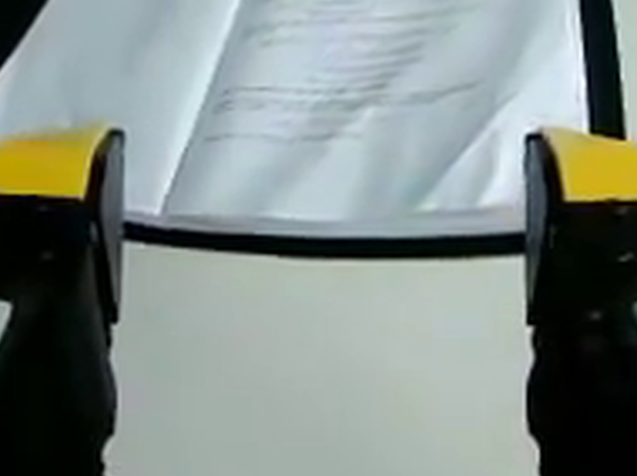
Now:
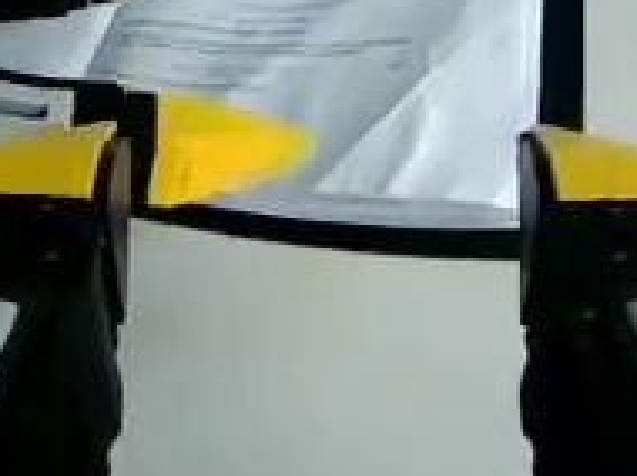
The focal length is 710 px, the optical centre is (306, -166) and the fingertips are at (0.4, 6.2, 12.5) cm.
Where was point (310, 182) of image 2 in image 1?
[409, 206]
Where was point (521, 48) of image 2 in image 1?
[570, 82]
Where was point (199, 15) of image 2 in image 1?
[290, 79]
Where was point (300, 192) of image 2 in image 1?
[398, 214]
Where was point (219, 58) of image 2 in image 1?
[315, 114]
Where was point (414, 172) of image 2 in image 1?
[495, 189]
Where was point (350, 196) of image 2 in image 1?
[443, 212]
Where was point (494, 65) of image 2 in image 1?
[552, 99]
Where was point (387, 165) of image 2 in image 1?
[474, 187]
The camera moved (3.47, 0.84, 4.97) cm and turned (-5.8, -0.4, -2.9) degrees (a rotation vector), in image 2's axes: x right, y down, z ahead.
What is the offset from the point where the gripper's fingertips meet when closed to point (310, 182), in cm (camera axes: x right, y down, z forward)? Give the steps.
In image 1: (409, 206)
Lens distortion: too large to triangulate
Depth by eye ~ 20.9 cm
Right of the camera ~ 0.1 cm
Down from the camera ~ 11.2 cm
Offset = (right, down, depth) - fingertips = (0.1, 11.2, 20.9) - (0.4, 6.2, 12.5) = (-0.3, 5.0, 8.4) cm
Between the fingers? no
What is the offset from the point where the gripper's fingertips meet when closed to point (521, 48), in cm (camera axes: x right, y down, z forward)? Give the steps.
In image 1: (570, 82)
Lens distortion: too large to triangulate
Depth by eye ~ 22.6 cm
Right of the camera ~ 7.3 cm
Down from the camera ~ 7.3 cm
Offset = (right, down, depth) - fingertips = (7.3, 7.3, 22.6) - (0.4, 6.2, 12.5) = (6.9, 1.1, 10.1) cm
Between the fingers? no
